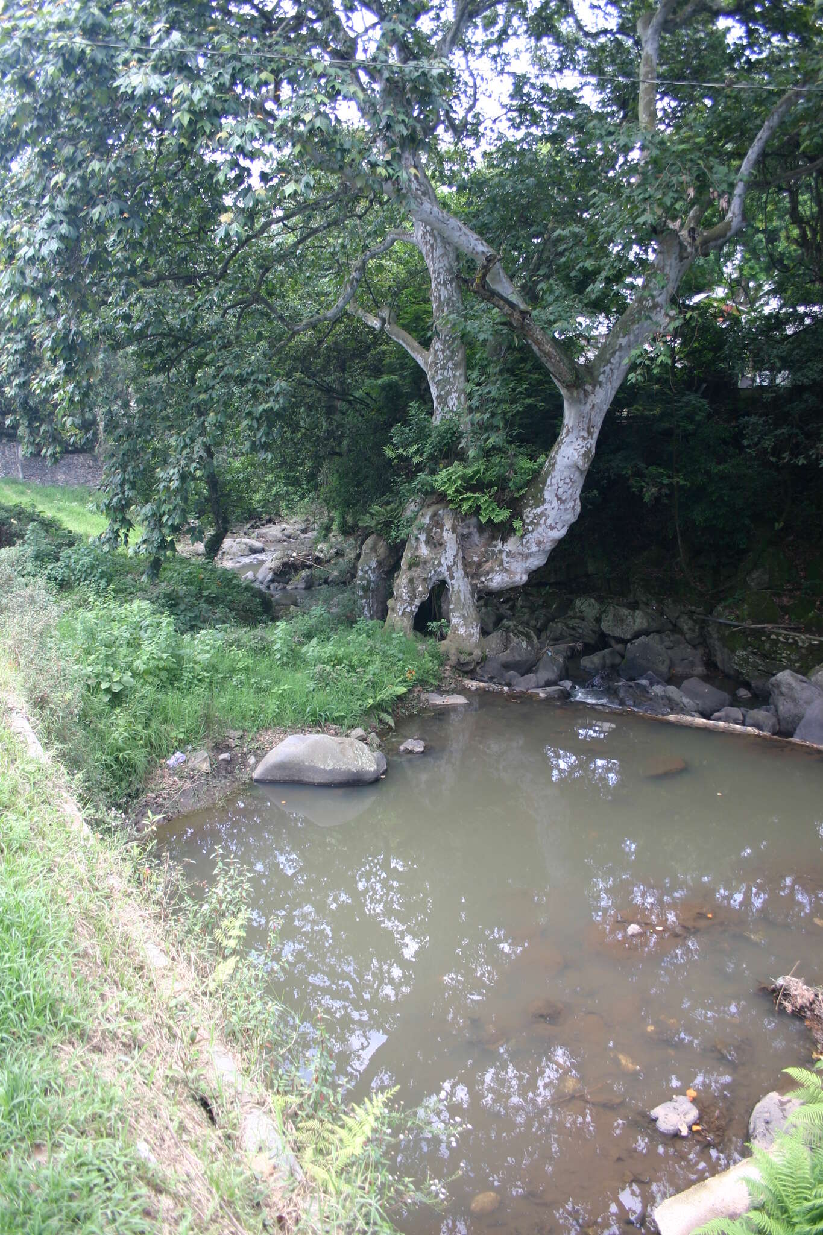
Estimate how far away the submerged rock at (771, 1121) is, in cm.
328.3
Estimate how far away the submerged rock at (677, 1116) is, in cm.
342.0
